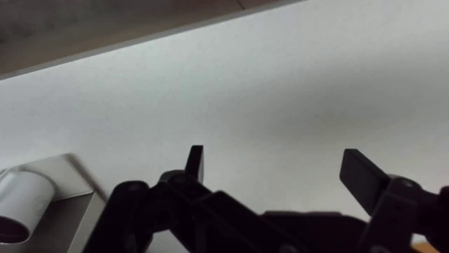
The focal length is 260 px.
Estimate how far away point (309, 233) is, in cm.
8.7
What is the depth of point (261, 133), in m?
0.483
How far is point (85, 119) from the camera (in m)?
0.439
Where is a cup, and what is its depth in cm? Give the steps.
Location: (27, 190)
Edge pixels: (27, 172), (27, 239)
Size in the image = 239 − 172 = 67 px
Real size ≈ 11.3 cm
Distance from the camera = focal length × real size ÷ size in the image = 260 × 11.3 ÷ 67 = 43.9 cm
